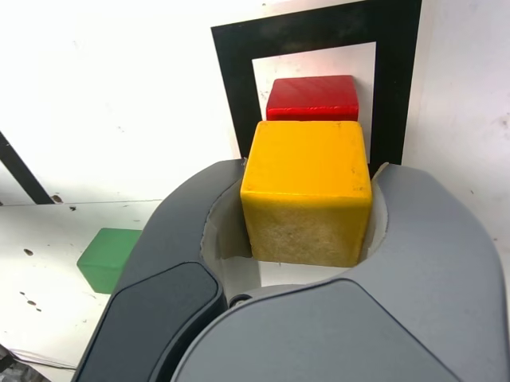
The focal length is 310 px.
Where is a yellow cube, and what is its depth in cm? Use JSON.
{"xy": [307, 186], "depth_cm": 9.3}
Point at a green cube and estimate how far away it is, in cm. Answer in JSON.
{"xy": [112, 255], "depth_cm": 24.3}
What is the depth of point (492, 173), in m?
0.181
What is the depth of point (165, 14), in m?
0.155
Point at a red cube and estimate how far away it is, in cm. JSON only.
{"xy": [313, 98], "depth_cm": 14.3}
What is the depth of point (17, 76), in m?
0.189
